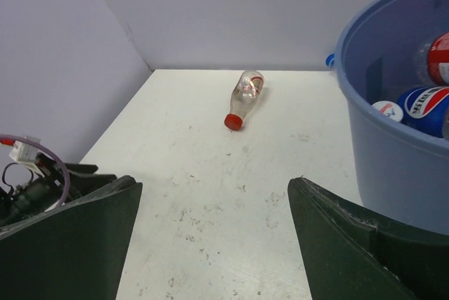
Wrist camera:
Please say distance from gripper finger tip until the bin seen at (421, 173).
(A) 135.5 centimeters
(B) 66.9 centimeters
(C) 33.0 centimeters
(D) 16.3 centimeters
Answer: (D)
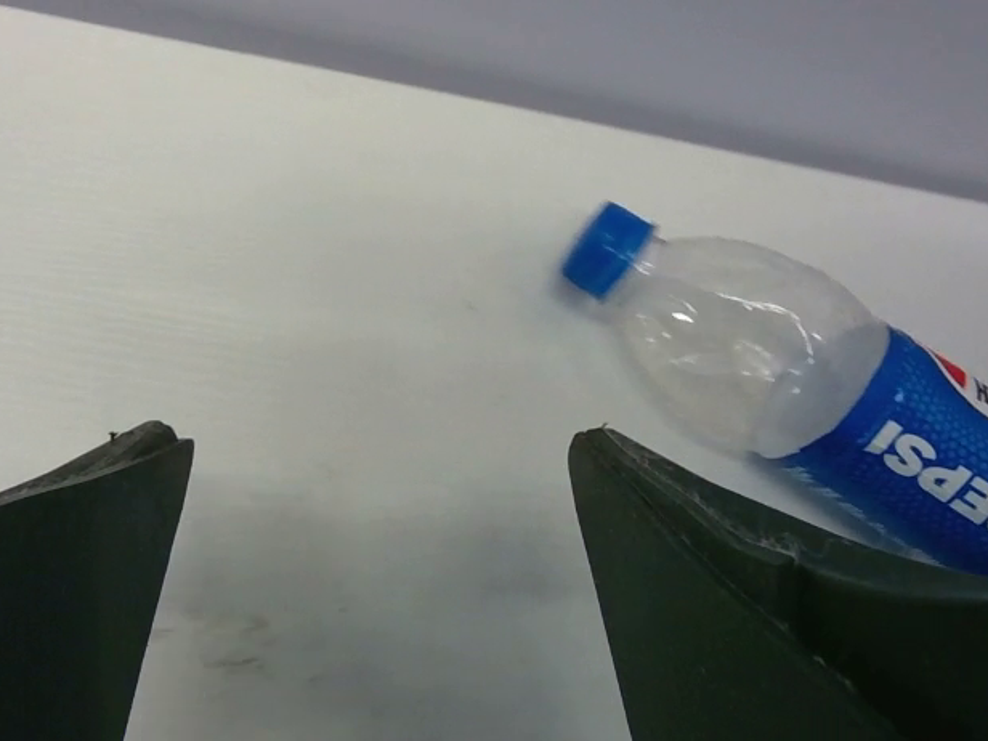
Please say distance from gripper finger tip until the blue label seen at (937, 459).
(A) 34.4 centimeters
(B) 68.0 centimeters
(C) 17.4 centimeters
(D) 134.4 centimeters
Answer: (C)
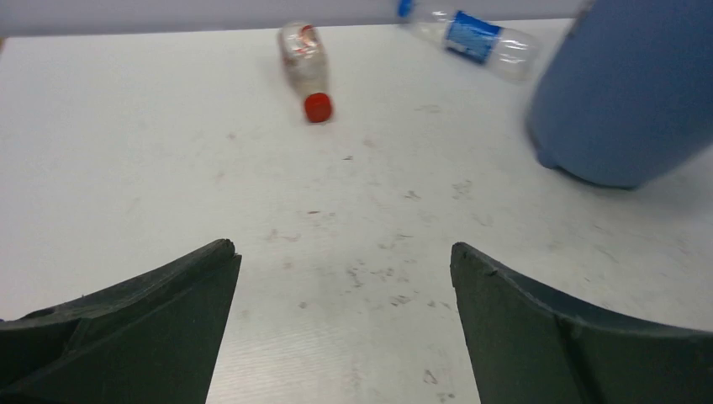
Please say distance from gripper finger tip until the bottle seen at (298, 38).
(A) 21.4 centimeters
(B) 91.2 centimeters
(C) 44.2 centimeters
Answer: (C)
